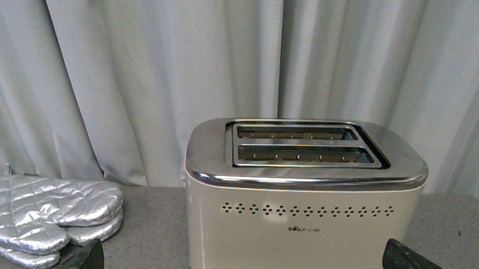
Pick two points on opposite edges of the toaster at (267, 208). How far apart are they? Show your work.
Physical size ≈ 22.9 cm
Opposite edges: (187, 207), (413, 211)
Apparent size = √((413 - 187)² + (211 - 207)²) = 226 px
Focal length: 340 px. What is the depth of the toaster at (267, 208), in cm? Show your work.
Depth = focal length · physical size / apparent size = 340 · 22.9 / 226 = 34.5 cm
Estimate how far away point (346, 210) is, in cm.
32.8
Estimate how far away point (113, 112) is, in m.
0.553
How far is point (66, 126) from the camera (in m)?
0.567
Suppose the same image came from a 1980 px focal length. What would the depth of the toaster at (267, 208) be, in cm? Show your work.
Depth = focal length · physical size / apparent size = 1980 · 22.9 / 226 = 200.6 cm
